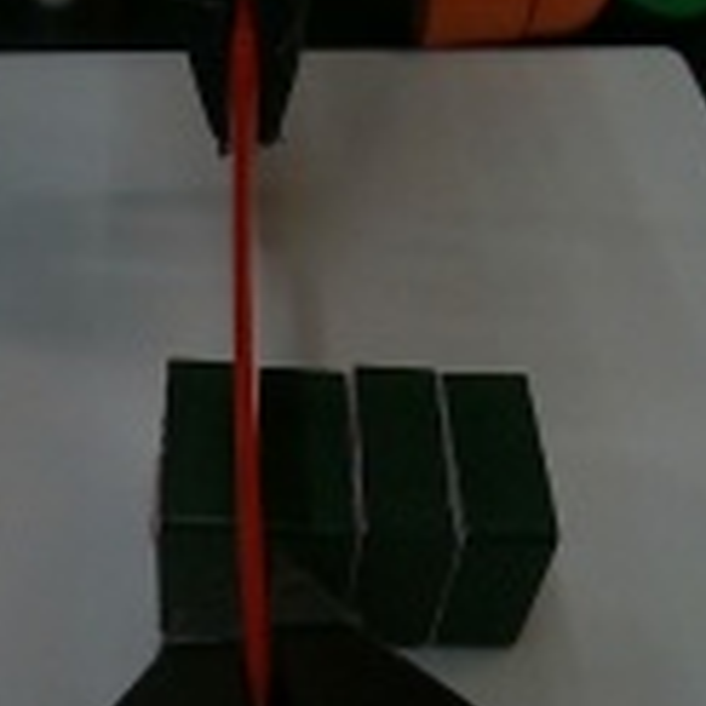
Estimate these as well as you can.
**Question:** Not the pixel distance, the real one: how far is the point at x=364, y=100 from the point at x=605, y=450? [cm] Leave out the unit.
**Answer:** 12

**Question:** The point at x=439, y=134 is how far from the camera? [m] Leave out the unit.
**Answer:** 0.29

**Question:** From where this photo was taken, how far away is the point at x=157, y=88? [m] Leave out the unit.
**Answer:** 0.28

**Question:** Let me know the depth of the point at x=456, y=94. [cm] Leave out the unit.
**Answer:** 30

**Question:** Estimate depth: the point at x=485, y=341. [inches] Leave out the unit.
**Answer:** 9

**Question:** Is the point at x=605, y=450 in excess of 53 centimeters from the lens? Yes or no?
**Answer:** No.

